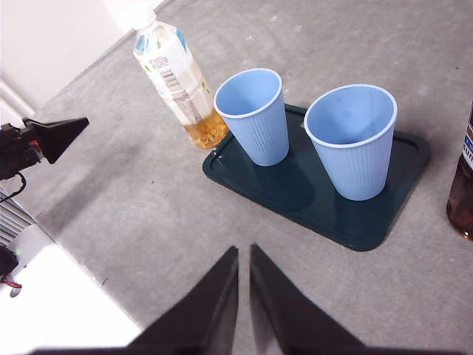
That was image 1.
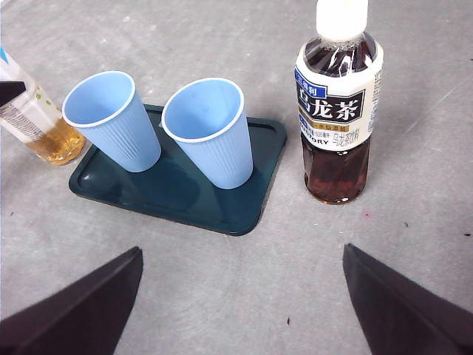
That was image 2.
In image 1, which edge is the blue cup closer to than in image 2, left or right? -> right
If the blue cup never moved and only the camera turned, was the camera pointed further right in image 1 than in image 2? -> no
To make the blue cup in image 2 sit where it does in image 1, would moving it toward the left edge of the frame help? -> no
